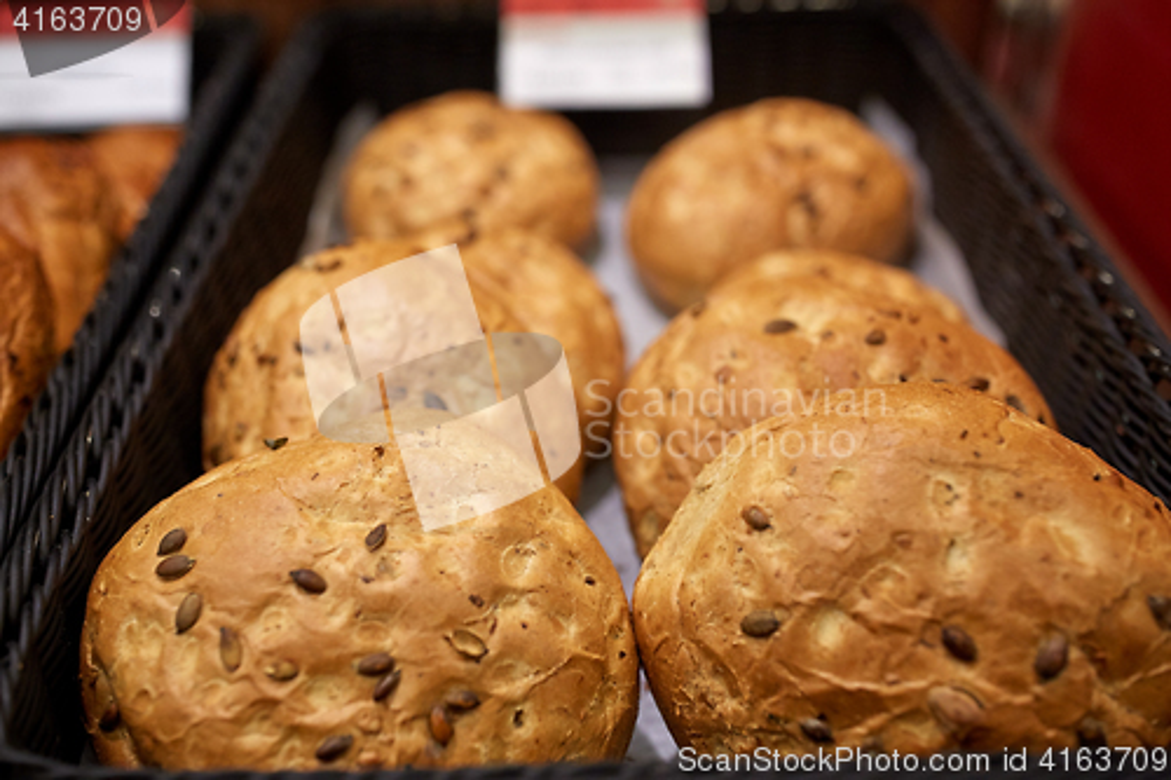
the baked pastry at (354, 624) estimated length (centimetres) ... 12.5
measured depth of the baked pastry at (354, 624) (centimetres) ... 27.5
